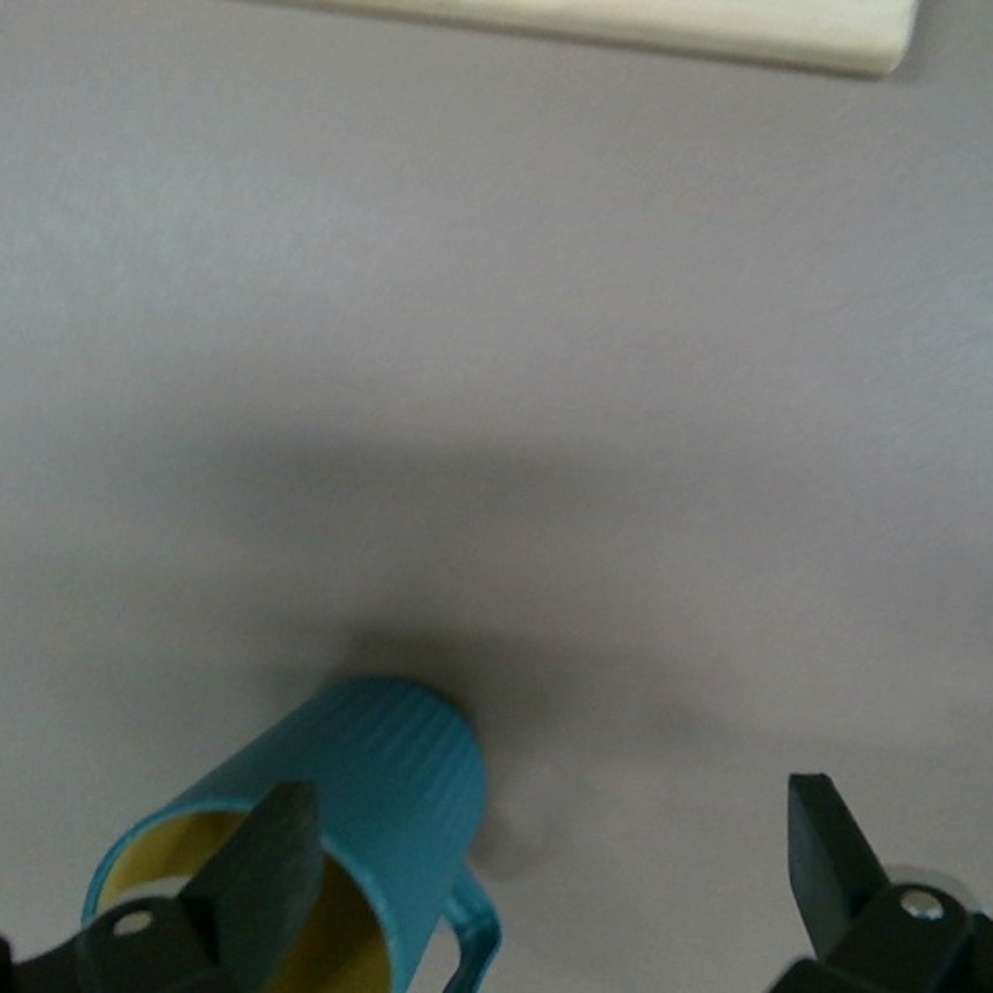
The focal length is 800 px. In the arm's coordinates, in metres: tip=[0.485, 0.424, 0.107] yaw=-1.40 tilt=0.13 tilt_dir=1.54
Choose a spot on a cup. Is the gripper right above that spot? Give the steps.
Cup: at (365, 795)
Spot straight below the gripper: (613, 649)
Error right in the picture ≈ -0.057 m
Error up in the picture ≈ -0.021 m
Picture right, in the arm's axes = (cos(yaw), sin(yaw)) = (cos(-1.40), sin(-1.40)) = (0.170, -0.985)
Picture up, in the arm's axes = (-sin(yaw), cos(yaw)) = (0.985, 0.170)
Move = error right * picture right + error up * picture up = -0.057 * (0.170, -0.985) + (-0.021) * (0.985, 0.170) = (-0.030, 0.053) m
Goal = tip + move = (0.485, 0.424) + (-0.030, 0.053) = (0.455, 0.477) m
Length of the move = sqrt((-0.030)^2 + 0.053^2) = 0.061 m
Lined up (within 0.02 m)? 0.061 >= 0.02, so no
